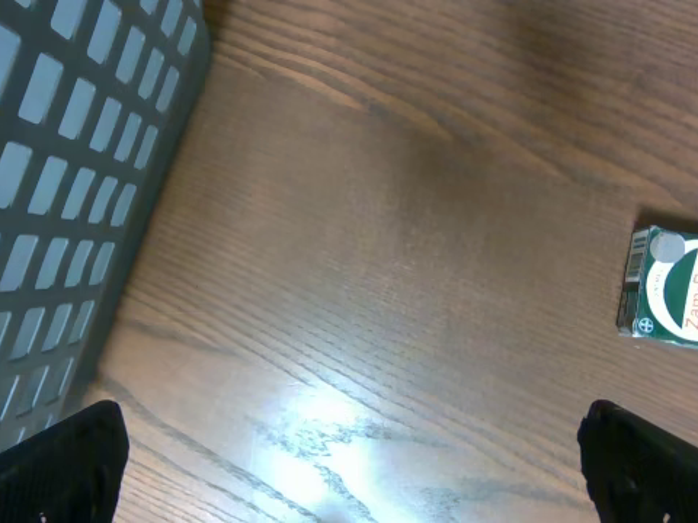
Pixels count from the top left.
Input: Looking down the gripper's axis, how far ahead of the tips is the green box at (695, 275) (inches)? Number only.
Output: 6.2
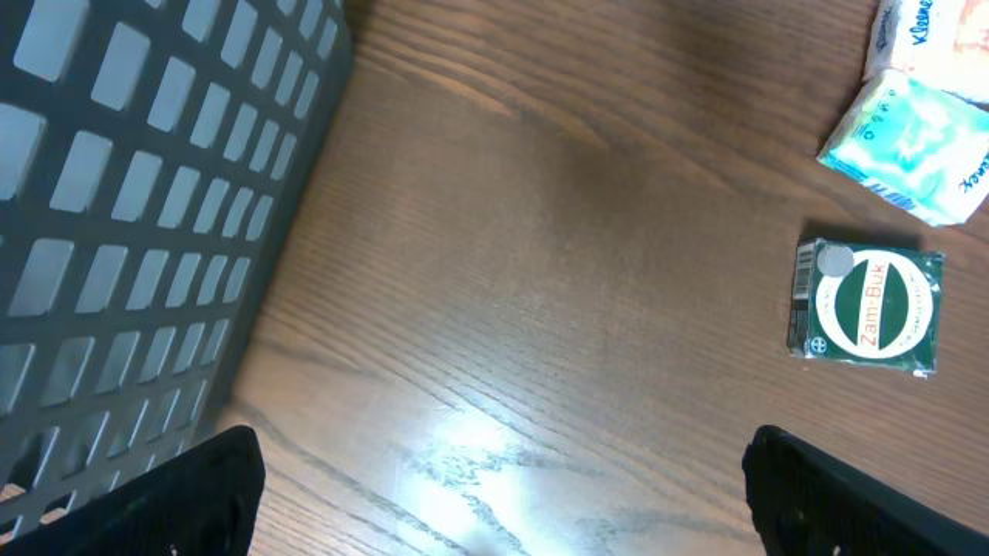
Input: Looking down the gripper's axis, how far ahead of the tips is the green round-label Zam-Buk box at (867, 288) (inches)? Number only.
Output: 6.2
